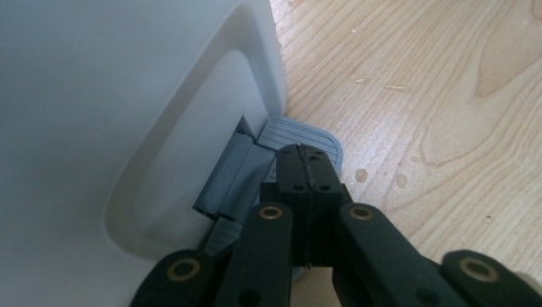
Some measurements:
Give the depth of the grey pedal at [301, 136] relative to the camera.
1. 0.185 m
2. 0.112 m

2

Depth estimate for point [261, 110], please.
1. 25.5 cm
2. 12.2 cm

2

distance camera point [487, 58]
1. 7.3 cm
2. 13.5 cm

2

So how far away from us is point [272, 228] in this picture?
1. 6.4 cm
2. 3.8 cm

1

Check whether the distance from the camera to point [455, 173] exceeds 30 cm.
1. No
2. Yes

1

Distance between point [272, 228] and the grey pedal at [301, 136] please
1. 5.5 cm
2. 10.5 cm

1

